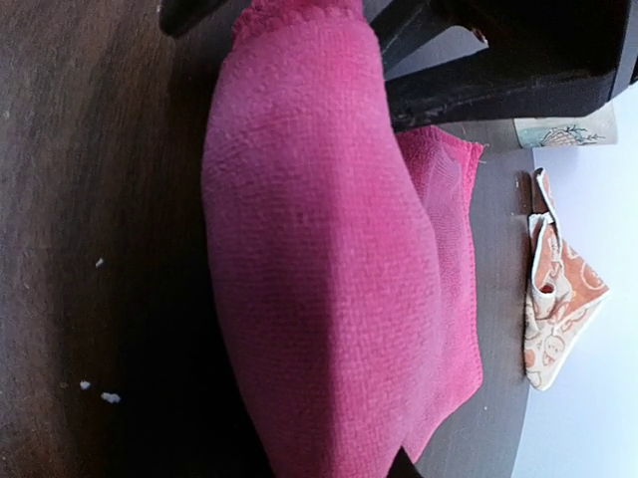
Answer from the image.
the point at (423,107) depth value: 74 mm
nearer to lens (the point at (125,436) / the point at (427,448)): the point at (125,436)
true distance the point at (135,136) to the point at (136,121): 4 mm
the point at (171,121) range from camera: 76 mm
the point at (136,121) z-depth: 70 mm
